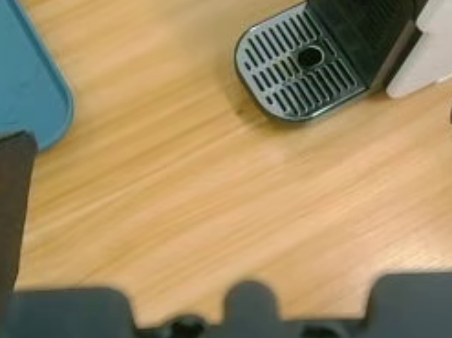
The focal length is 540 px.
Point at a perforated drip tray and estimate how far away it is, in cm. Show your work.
Pixel: (295, 72)
Edge pixels: (263, 22), (323, 111)
Size in pixels = sqrt((323 - 263)^2 + (111 - 22)^2) = 107 px
Physical size ≈ 8.1 cm
Depth = focal length * physical size / size in pixels = 540 * 8.1 / 107 = 40.9 cm
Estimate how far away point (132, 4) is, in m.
0.43
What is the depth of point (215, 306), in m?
0.36
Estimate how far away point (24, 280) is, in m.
0.36
